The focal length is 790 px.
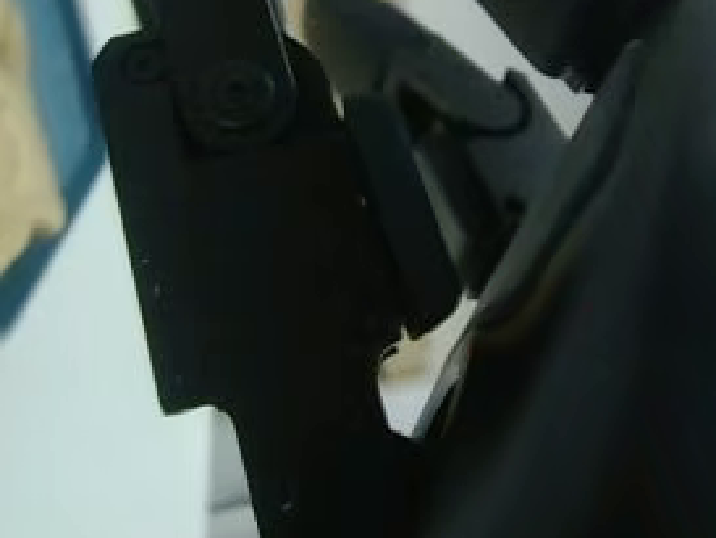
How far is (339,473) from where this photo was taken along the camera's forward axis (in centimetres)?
7.4

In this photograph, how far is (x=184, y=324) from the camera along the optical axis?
0.077 meters

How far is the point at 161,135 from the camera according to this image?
0.080 m

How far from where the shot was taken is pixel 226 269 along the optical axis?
7.8 centimetres

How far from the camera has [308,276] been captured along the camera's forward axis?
7.7 centimetres

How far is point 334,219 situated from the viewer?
0.257ft

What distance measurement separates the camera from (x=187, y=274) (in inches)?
3.07
